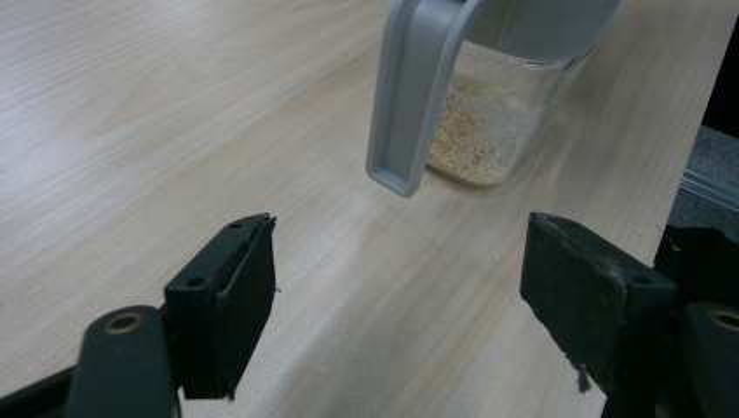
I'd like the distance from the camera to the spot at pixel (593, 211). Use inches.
Around 7.0 in.

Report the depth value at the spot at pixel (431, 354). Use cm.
13.3 cm, roughly.

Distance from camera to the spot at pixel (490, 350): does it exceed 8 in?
no

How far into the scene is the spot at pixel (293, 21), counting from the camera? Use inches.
The camera is 10.2 in from the spot at pixel (293, 21).

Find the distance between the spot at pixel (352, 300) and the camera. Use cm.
About 14.3 cm from the camera.

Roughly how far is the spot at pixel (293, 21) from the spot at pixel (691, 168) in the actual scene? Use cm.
About 117.7 cm apart.

